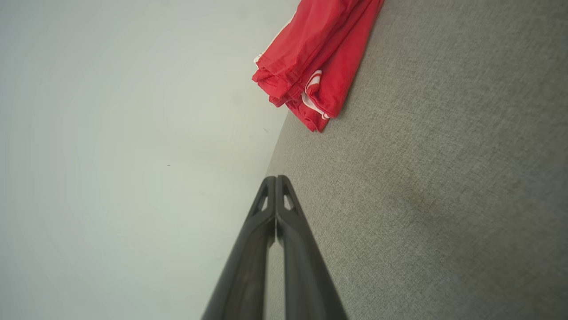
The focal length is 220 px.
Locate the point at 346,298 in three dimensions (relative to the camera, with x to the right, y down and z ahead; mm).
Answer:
(51, 113, 176)

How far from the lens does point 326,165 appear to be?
0.233 m

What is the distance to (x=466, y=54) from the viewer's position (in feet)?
0.409

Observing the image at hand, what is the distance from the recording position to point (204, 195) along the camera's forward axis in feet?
2.221

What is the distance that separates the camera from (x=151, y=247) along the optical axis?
756 mm

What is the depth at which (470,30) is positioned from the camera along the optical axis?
4.91 inches

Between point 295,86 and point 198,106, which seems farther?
point 198,106

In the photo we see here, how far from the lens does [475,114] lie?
0.115 meters

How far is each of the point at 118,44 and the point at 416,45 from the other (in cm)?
55.4

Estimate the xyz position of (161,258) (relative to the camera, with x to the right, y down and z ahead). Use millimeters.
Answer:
(-447, 364, 792)

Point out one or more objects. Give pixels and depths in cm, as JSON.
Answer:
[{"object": "garment", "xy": [317, 57], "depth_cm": 22.4}]

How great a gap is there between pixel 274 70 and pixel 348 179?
0.146 metres

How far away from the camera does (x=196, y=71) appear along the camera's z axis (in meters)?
0.496

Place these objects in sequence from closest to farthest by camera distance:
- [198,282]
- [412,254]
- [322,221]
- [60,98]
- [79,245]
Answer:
[412,254], [322,221], [60,98], [79,245], [198,282]

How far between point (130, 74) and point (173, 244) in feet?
1.864

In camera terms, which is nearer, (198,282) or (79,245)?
(79,245)

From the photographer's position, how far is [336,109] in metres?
0.212

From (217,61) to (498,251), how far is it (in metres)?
0.538
